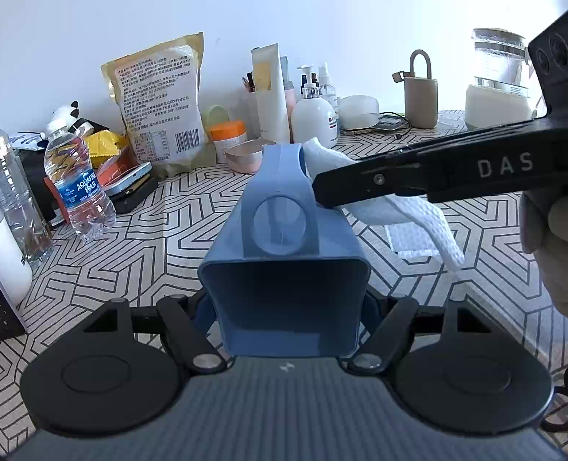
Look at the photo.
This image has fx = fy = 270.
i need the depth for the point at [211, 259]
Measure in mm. 98 mm.
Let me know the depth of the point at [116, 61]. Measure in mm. 312 mm.
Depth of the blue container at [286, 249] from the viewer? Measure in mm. 97 mm.
